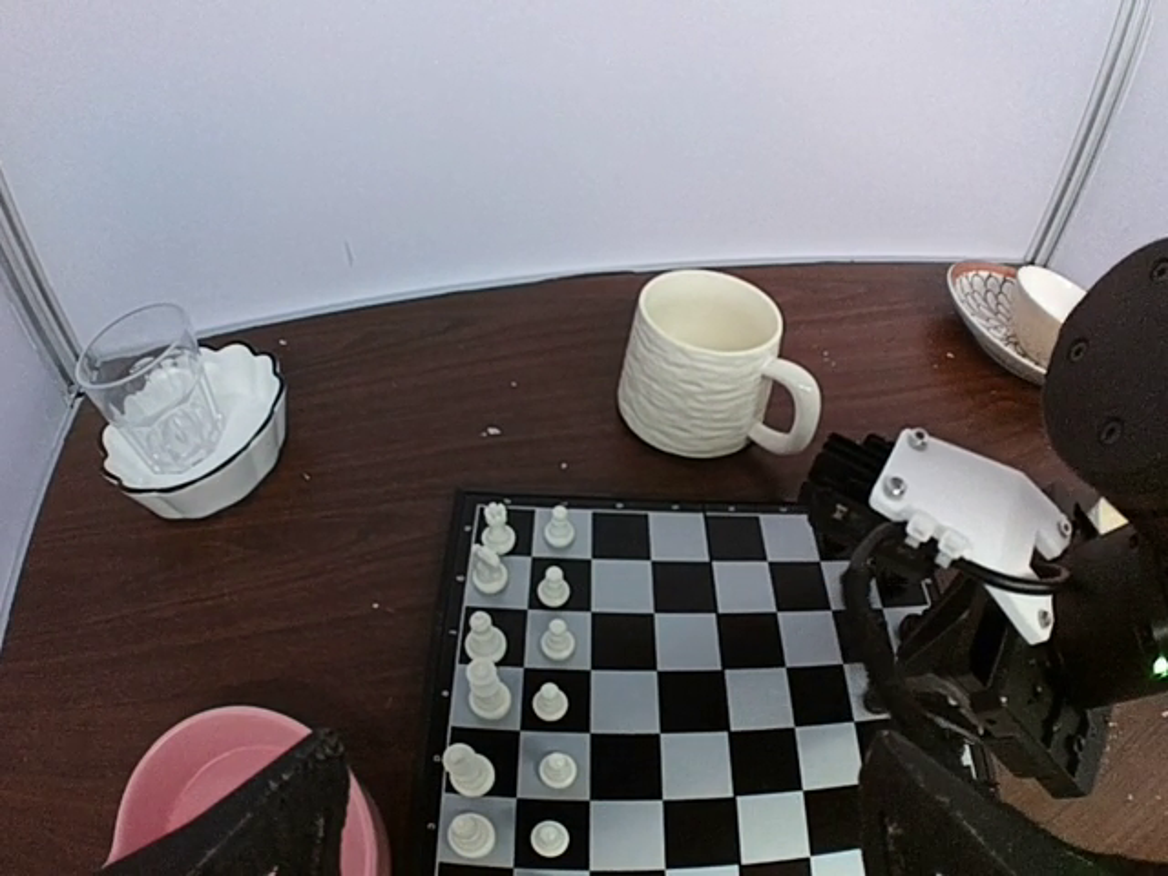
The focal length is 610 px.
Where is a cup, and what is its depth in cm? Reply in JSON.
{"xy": [703, 364], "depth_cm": 33.9}
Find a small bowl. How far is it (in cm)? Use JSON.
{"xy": [1052, 292], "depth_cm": 48.7}
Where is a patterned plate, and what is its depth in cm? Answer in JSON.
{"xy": [979, 287], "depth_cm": 55.5}
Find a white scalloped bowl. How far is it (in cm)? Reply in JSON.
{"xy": [245, 378], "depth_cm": 38.3}
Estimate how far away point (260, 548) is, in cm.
32.7
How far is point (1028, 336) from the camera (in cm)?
47.4
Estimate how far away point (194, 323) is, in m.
0.48
